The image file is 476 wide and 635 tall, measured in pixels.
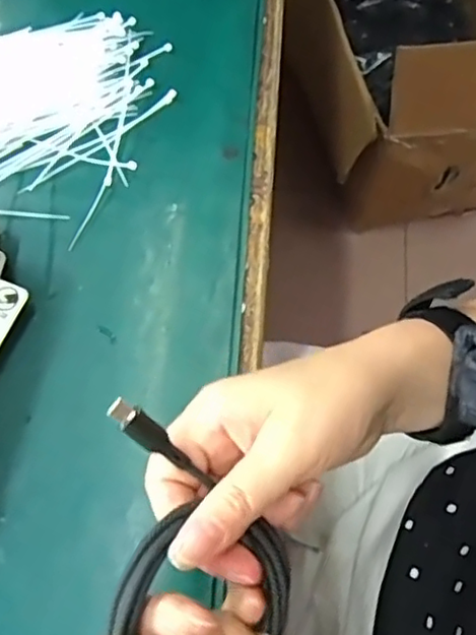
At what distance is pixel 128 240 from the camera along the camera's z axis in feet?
1.249

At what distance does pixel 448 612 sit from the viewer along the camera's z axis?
0.347 metres

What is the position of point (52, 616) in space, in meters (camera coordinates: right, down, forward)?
(-0.087, 0.140, 0.320)

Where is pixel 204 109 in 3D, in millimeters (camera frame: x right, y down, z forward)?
(-22, -137, 415)

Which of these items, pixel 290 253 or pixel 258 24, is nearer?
pixel 258 24

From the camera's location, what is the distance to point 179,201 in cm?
38.9

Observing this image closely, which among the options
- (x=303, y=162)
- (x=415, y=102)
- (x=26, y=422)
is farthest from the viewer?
(x=303, y=162)

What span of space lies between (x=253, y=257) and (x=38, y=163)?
0.488 ft

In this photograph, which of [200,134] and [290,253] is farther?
[290,253]

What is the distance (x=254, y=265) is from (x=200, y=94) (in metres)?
0.127

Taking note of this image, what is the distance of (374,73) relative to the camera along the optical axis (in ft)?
3.869

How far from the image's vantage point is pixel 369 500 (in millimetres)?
481

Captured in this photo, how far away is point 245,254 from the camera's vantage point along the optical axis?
1.258ft

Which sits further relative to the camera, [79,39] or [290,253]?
[290,253]

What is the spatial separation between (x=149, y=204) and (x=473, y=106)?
693 mm

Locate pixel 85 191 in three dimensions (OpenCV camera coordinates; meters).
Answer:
(-0.095, -0.079, 0.401)

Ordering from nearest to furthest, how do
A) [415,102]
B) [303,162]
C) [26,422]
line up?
[26,422] < [415,102] < [303,162]

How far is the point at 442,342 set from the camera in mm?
306

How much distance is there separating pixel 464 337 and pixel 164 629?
0.576 feet

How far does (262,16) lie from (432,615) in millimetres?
398

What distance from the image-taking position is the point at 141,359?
362 millimetres

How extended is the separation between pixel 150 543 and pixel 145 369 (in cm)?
11.8

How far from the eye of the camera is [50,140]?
16.01 inches
